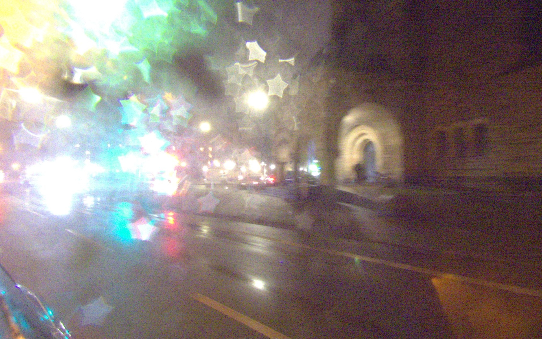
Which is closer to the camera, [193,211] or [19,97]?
[193,211]

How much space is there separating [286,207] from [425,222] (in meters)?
5.04

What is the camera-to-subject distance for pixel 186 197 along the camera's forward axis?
17.4 meters

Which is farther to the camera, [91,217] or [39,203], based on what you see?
[39,203]

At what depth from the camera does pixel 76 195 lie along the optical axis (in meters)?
21.7

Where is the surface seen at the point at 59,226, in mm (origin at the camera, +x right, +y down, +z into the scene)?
(-5798, 1569, 7886)

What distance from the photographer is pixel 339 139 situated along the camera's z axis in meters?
14.8

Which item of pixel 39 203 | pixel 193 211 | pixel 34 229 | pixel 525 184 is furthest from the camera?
pixel 39 203

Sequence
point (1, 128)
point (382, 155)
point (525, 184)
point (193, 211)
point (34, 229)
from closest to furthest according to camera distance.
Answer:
point (34, 229)
point (193, 211)
point (525, 184)
point (382, 155)
point (1, 128)

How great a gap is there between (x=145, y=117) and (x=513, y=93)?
22.4 m

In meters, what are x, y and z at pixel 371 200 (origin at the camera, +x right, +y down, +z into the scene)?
(4.08, 1.22, 11.04)

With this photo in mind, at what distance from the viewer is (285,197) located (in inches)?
595

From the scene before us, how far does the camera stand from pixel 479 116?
1428 cm

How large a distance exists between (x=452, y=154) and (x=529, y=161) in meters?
3.48

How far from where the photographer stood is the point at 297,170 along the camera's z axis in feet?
57.7

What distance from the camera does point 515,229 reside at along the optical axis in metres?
6.90

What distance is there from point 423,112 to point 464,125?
2.35 meters

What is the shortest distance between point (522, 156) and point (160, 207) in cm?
1671

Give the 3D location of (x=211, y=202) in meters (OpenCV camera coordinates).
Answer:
(-2.71, 1.63, 13.67)

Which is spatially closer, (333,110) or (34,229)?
(34,229)

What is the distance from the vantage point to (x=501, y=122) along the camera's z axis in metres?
13.4

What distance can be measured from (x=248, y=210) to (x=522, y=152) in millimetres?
12533

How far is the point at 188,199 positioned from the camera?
1600cm
